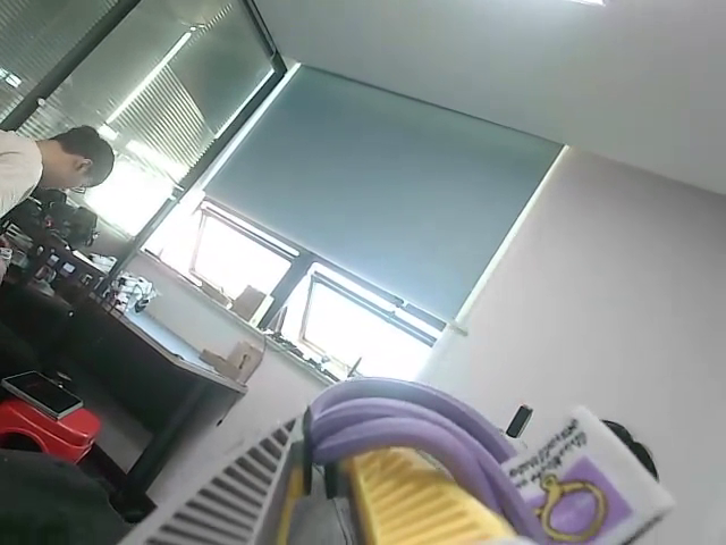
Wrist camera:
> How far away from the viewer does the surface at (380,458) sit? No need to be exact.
That's 102 millimetres.
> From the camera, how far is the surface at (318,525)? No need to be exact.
Somewhere near 500 millimetres.
